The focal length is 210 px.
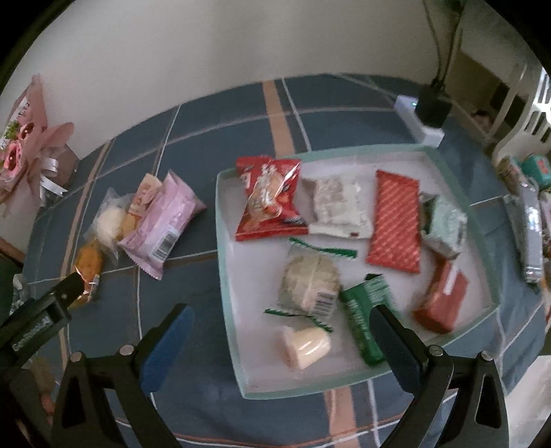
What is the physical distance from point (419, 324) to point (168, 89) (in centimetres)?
59.8

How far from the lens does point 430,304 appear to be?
0.500 ft

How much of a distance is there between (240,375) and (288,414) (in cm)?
6.3

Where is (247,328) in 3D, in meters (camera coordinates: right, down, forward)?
(-0.029, 0.080, 0.186)

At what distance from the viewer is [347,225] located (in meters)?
0.199

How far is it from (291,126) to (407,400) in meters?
0.385

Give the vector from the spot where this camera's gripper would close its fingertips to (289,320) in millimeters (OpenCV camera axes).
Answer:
(9, 34, 55)

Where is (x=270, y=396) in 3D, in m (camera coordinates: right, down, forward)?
(-0.006, 0.123, 0.138)

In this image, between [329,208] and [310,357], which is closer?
[310,357]

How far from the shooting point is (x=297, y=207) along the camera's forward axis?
229 mm

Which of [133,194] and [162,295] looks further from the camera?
[133,194]

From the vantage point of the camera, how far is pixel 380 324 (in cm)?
8.9

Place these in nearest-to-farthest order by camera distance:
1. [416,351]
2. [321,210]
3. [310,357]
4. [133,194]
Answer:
[416,351], [310,357], [321,210], [133,194]

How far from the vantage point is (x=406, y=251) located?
0.189 m

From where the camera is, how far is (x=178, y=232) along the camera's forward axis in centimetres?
21.4

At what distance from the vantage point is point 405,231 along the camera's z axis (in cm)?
19.5

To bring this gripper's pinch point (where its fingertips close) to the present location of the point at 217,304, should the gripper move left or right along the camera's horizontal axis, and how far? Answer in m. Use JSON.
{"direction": "left", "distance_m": 0.062}

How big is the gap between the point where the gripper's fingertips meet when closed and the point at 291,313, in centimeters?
5.8

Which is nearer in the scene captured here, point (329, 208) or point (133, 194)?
point (329, 208)

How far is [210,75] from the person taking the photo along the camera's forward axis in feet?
1.097

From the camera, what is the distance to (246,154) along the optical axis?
0.902 ft

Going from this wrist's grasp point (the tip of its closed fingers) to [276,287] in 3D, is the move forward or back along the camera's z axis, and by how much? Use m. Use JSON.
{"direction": "forward", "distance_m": 0.069}

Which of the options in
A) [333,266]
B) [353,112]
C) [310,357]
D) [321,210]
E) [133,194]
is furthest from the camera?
[353,112]

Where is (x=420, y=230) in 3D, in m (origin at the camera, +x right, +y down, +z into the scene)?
(0.154, -0.014, 0.193)

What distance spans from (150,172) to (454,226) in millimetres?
431

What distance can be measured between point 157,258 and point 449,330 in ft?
1.006

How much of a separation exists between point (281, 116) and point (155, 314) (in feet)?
1.106
